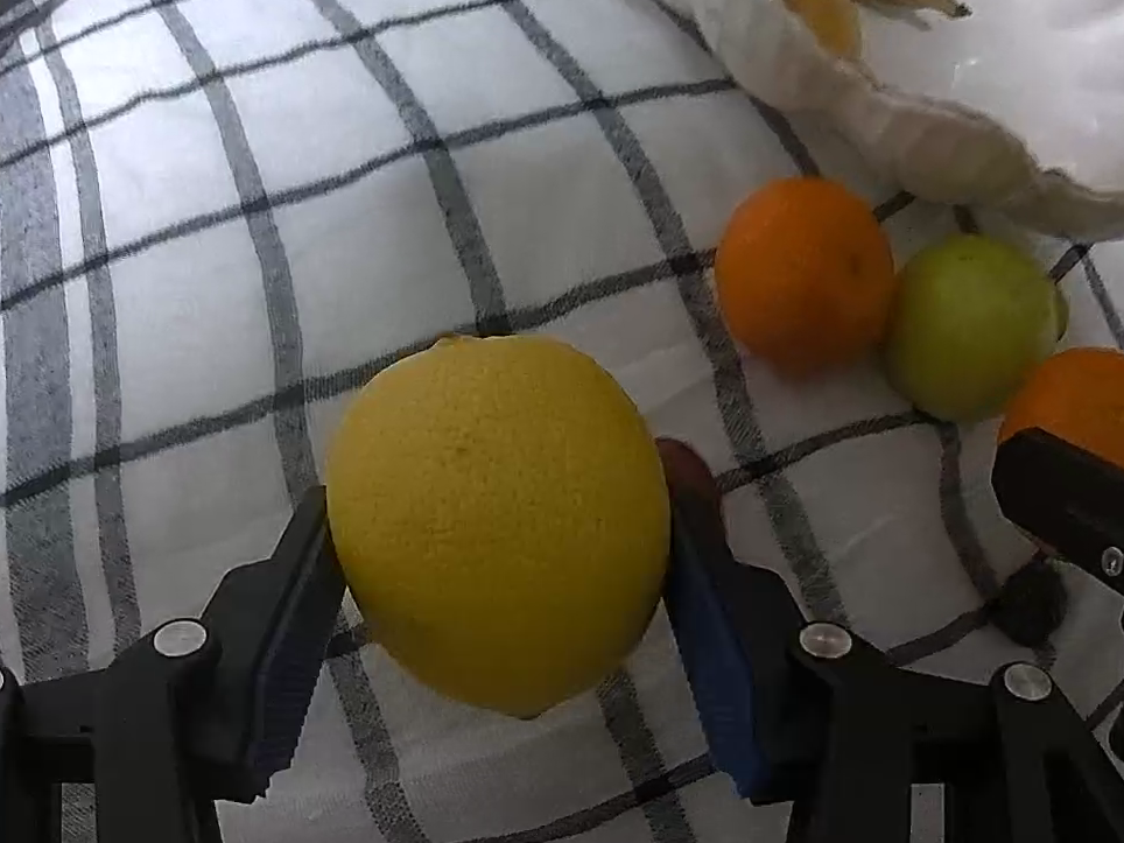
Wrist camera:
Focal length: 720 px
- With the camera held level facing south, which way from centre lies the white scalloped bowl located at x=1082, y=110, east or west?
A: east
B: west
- B: west
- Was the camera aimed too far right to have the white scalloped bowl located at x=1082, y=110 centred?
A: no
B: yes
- A: no
